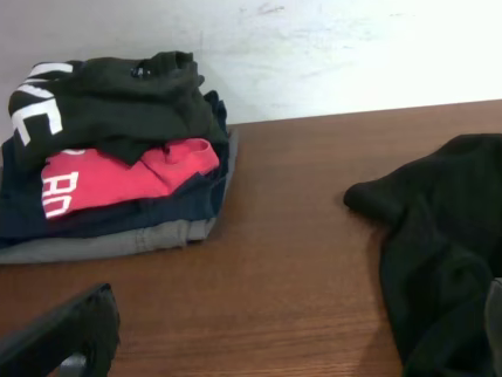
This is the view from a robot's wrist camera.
**Which direction and how far sideways to align the fingertips with the black garment at x=130, y=107 in cm? Leave out the unit. Use signs: + is left.**
17.5

**Which of the two, the fabric at x=13, y=224 or the cloth at x=88, y=179, is closer to the fingers of the gripper?**
cloth

**Tell me the along-axis distance from the gripper's tips to the black garment at x=130, y=107. Measure in cm. Leave out the unit.**
29.7

